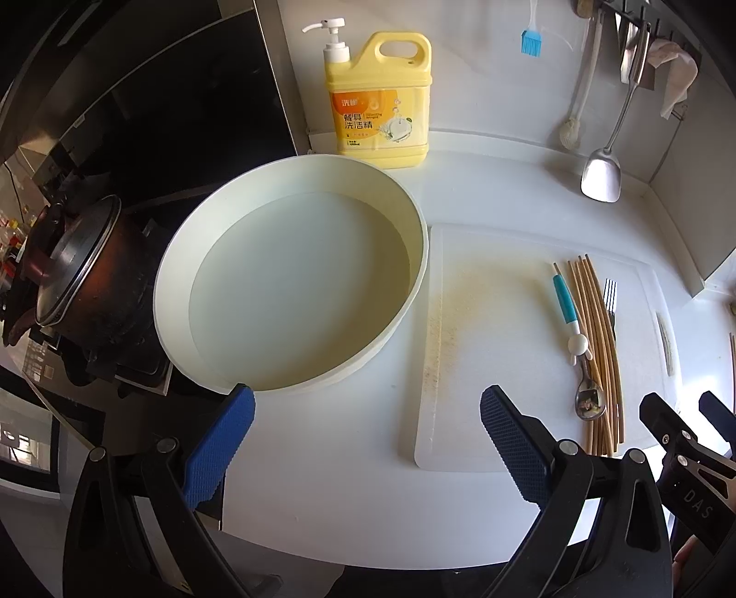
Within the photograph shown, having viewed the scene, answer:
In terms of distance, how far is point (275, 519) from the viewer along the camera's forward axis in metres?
0.199

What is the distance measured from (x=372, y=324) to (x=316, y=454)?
0.432ft

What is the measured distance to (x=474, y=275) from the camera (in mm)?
290

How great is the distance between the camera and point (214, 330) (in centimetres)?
27.0

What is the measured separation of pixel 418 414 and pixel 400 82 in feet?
1.233

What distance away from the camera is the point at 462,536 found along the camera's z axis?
17.7 centimetres

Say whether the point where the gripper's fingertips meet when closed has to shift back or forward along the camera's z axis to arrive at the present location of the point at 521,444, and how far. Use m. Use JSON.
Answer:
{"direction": "back", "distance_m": 0.060}

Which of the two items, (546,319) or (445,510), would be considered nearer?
(445,510)

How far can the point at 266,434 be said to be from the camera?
24.0cm

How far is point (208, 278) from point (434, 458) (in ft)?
1.027

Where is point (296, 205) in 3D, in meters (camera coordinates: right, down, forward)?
(-0.093, -0.133, 0.344)

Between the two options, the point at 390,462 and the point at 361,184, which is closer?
the point at 390,462

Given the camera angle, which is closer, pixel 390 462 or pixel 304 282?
pixel 390 462

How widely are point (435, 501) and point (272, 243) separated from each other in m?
0.324

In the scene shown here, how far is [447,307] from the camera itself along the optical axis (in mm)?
275

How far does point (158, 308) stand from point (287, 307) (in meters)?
0.139

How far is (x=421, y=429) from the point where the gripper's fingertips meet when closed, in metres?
0.127

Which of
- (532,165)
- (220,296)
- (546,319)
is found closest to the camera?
(546,319)

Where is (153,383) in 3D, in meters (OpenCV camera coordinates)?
(-0.269, 0.095, 0.269)

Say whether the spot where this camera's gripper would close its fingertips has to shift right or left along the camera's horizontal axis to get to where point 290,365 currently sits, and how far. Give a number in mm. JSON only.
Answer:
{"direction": "left", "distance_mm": 71}

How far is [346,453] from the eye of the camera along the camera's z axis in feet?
0.744

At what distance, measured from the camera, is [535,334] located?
0.251 metres

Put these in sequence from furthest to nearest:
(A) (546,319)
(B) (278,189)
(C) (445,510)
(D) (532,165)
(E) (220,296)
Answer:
(D) (532,165)
(B) (278,189)
(E) (220,296)
(A) (546,319)
(C) (445,510)

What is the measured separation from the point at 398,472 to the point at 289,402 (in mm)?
121

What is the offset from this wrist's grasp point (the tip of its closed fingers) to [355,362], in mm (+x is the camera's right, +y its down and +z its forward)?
(-9, 2, 57)

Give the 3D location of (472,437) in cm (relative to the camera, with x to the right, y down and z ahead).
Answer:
(9.1, 11.4, 21.6)

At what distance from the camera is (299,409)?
0.250 metres
